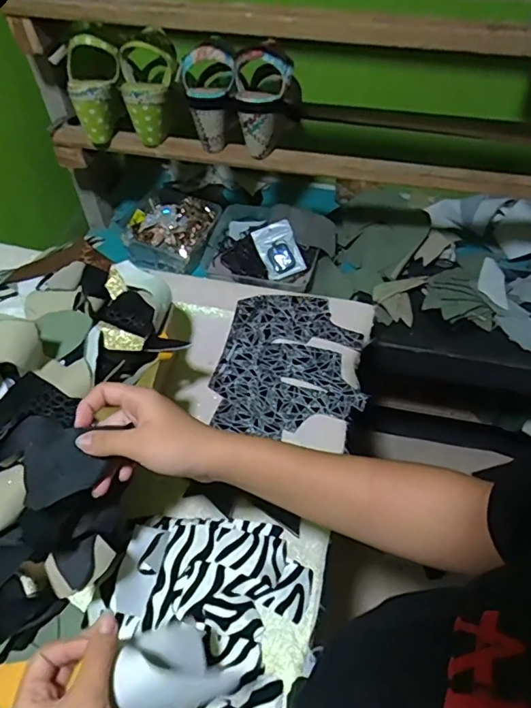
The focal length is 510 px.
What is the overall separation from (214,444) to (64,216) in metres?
0.751

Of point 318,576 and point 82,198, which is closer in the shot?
point 318,576

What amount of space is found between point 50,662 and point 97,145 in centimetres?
71.0

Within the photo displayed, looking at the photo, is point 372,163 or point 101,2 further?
point 372,163

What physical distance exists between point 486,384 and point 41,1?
86.7 cm

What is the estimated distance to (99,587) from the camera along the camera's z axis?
1.693 ft

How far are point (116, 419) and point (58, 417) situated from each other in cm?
7.5

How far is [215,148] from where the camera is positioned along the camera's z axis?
773 millimetres

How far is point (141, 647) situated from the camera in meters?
0.384

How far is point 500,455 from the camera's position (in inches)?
54.15

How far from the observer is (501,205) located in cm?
91.5

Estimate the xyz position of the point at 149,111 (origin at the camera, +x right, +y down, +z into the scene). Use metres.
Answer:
(-0.164, -0.341, 0.719)

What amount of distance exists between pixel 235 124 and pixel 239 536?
21.80 inches

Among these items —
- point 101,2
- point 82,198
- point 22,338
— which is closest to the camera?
point 22,338

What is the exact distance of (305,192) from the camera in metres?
1.095

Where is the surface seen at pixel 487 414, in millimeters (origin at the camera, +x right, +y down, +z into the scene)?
(512, 139, 1175)

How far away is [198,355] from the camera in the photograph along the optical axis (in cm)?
70.5

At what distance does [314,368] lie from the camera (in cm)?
68.6

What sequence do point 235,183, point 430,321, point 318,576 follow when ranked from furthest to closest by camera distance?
point 235,183, point 430,321, point 318,576

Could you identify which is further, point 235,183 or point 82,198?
point 235,183

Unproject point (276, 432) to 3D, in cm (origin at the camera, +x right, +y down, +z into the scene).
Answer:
(1.3, 9.8, 63.7)

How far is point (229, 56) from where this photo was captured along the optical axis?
679 millimetres

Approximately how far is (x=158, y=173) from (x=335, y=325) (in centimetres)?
62.7
